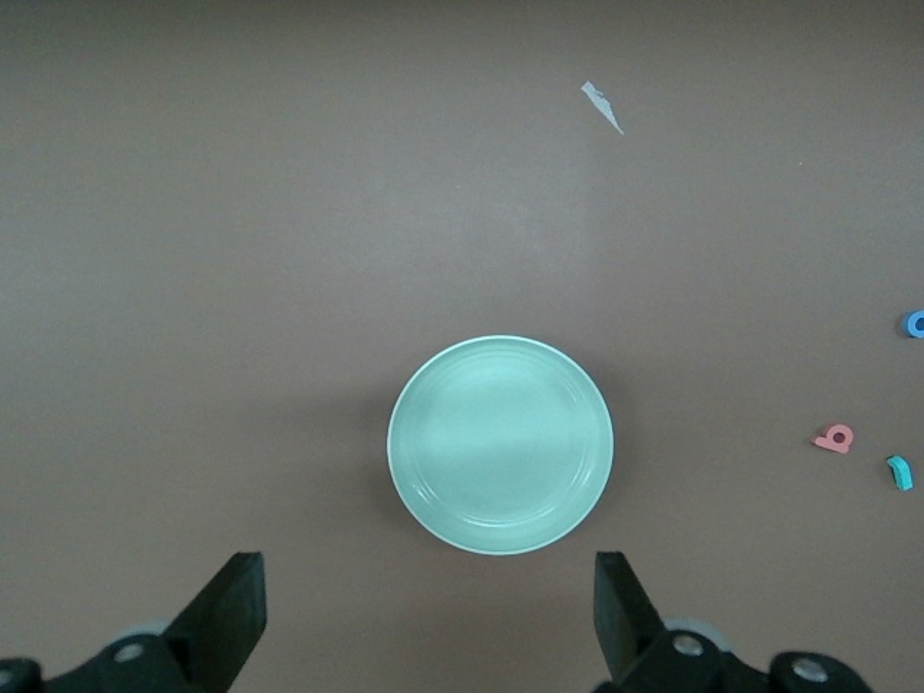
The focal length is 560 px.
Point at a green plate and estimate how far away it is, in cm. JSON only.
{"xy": [501, 426], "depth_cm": 50.5}
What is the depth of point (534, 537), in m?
0.500
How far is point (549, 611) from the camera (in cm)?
52.9
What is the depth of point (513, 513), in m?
0.510
